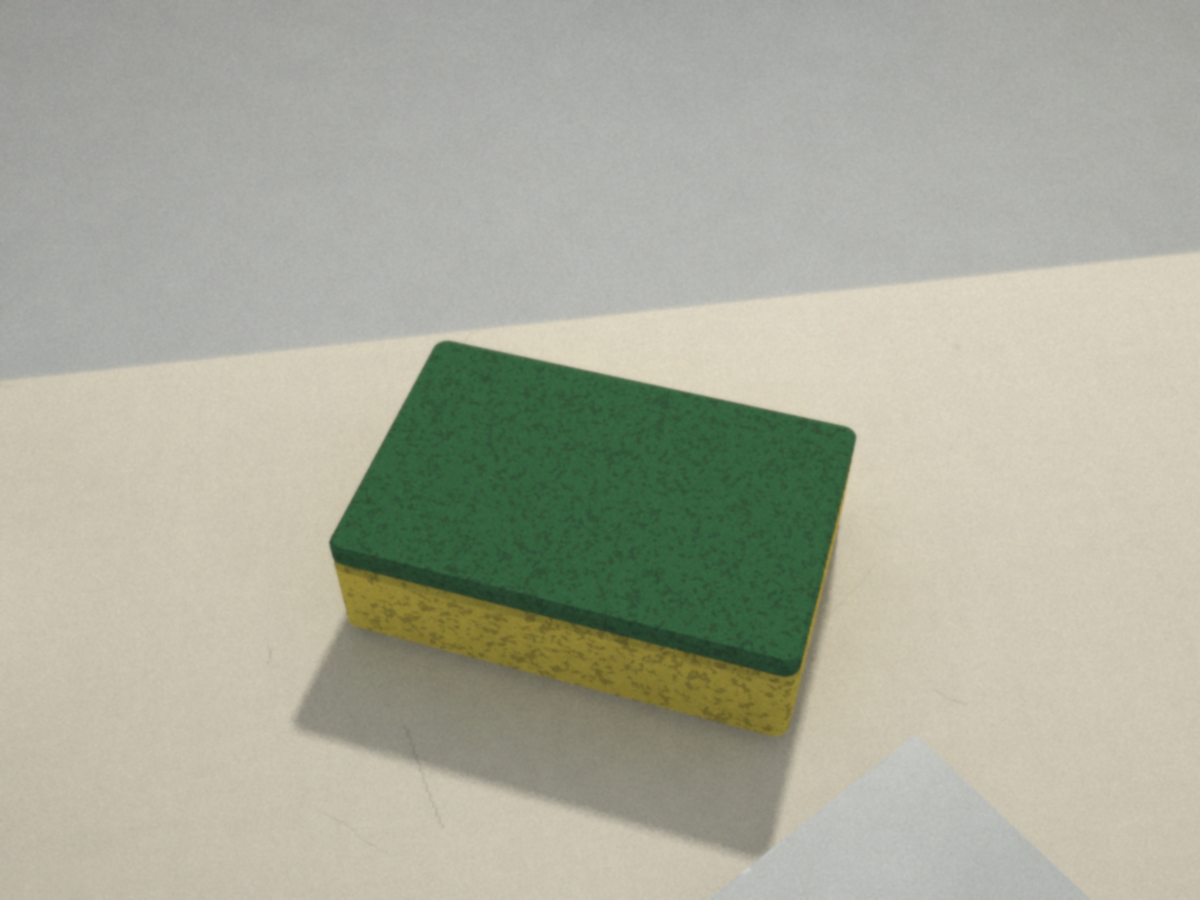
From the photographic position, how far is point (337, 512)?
34.7cm

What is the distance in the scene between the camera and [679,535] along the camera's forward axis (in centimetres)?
30.2

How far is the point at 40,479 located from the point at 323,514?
7.5 centimetres

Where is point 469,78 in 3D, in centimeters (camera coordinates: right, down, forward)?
(-15.2, -43.3, 161.9)

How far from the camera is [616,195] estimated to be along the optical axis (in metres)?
1.48

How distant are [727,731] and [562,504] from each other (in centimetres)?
6.2

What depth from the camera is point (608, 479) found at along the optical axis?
0.31 meters

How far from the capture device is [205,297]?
137.8 cm

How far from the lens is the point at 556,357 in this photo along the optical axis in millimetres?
382

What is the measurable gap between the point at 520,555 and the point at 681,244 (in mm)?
1155

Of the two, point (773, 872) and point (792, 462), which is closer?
point (773, 872)

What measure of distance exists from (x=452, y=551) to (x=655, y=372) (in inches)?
3.97

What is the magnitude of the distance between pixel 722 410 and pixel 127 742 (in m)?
0.15

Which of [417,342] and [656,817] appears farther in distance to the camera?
[417,342]

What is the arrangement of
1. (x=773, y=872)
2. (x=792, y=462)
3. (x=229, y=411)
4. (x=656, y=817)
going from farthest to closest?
1. (x=229, y=411)
2. (x=792, y=462)
3. (x=656, y=817)
4. (x=773, y=872)

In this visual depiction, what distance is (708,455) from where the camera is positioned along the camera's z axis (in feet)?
1.04

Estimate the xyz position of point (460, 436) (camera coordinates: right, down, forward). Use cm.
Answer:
(-3.2, -0.3, 32.1)

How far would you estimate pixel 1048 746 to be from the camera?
0.30m

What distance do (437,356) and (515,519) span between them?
0.179ft

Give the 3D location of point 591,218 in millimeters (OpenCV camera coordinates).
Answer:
(-9, -242, 1453)

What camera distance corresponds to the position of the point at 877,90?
5.242 ft

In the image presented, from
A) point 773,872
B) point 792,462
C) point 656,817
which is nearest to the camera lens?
point 773,872
